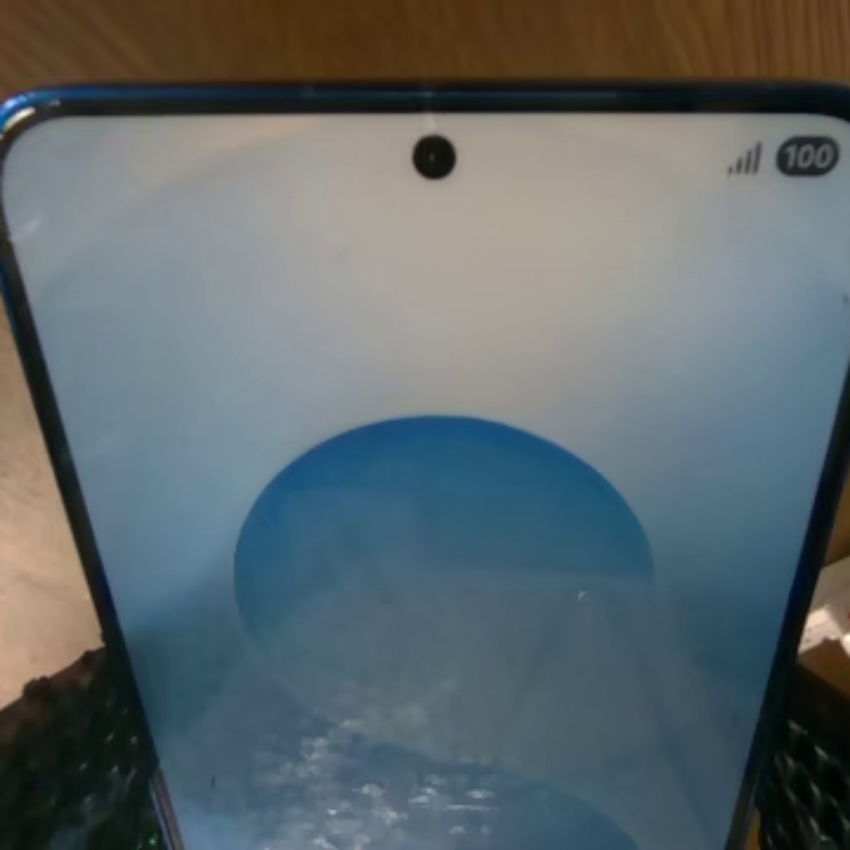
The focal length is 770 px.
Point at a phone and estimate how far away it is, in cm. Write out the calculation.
Pixel: (447, 329)
Edges: (55, 467), (844, 467)
Span in the image = 844 − 55 = 789 px
Physical span ≈ 7.4 cm
Depth = focal length × physical span ÷ span in the image = 770 × 7.4 ÷ 789 = 7.2 cm
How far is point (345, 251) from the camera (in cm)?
6.3
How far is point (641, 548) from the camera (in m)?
0.076
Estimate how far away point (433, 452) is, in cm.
7.2
